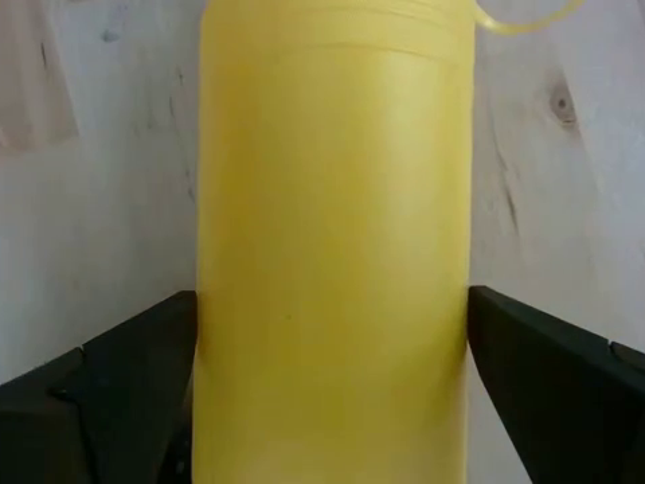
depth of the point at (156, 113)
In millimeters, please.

It's about 148mm away.

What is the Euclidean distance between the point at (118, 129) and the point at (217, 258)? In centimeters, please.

Around 7.8cm.

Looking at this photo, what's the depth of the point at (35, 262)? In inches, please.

It's about 5.8in away.

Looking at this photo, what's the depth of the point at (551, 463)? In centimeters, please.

It's about 7.9cm away.

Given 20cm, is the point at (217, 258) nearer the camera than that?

yes

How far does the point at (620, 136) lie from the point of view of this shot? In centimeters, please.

The point at (620, 136) sits about 15.3cm away.

